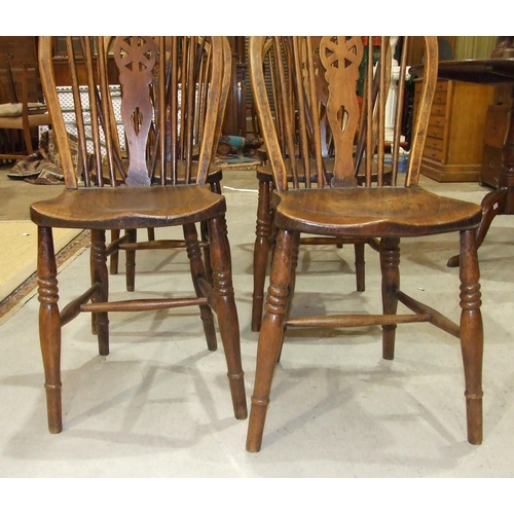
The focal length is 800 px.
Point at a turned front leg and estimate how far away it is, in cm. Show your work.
Location: (269, 337)
Edge pixels: (253, 450), (286, 230)
Apparent span = sqrt((286 - 253)^2 + (450 - 230)^2) = 222 px
Actual span: about 40.8 cm
Distance = focal length * actual span / apparent span = 800 * 40.8 / 222 = 147.0 cm
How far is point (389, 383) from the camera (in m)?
1.730
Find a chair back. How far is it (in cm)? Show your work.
Location: (138, 106)
Edge pixels: (51, 114), (226, 98)
Apparent span = sqrt((226 - 51)^2 + (114 - 98)^2) = 176 px
Actual span: about 39.9 cm
Distance = focal length * actual span / apparent span = 800 * 39.9 / 176 = 181.4 cm
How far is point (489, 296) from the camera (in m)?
2.188
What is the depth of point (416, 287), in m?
2.277
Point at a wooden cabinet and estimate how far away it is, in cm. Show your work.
Location: (456, 132)
Edge pixels: (447, 181), (464, 82)
Apparent span = sqrt((464 - 447)^2 + (181 - 82)^2) = 100 px
Actual span: about 50.7 cm
Distance = focal length * actual span / apparent span = 800 * 50.7 / 100 = 405.6 cm
